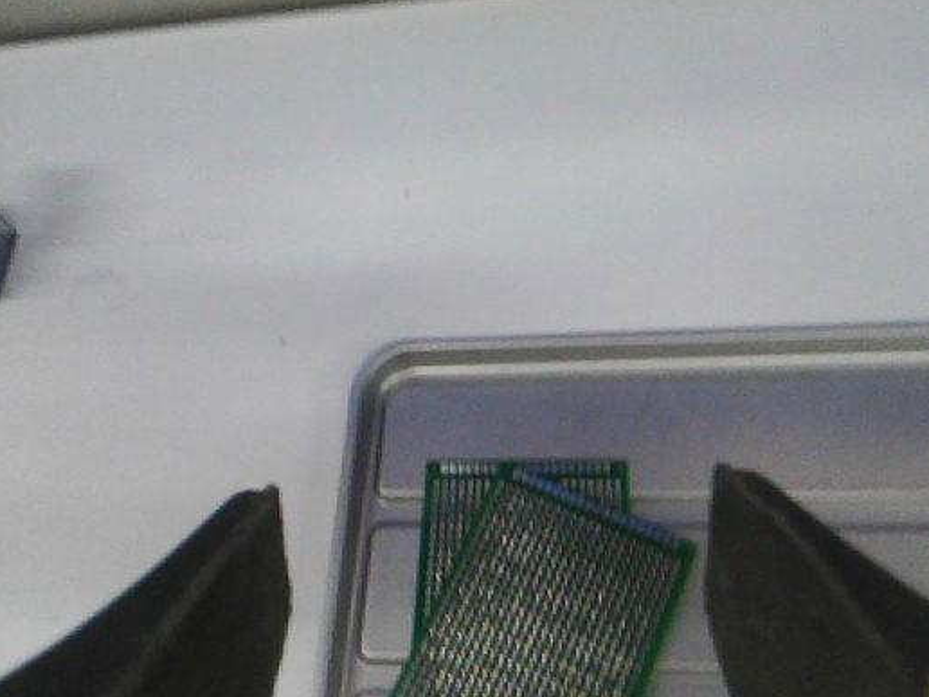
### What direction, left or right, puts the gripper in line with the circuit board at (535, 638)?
In the photo, the circuit board at (535, 638) is found to the right of the gripper.

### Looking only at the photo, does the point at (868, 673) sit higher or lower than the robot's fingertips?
In the photo, the point at (868, 673) appears lower than the robot's fingertips.

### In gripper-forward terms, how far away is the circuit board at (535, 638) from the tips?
Ignoring sideways offset, the circuit board at (535, 638) is ahead of the fingertips along the approach axis by 9.4cm.

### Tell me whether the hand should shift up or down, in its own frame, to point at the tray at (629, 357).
In the gripper frame, pointing straight at the tray at (629, 357) requires the gripper to move down.

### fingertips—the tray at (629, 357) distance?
The separation between the fingertips and the tray at (629, 357) measures 16.3cm.

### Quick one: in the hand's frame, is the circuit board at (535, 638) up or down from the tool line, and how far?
The up/down offset of the circuit board at (535, 638) from the tool axis, in the end effector's frame, is 9.7cm down.

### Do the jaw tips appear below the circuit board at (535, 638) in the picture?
No.

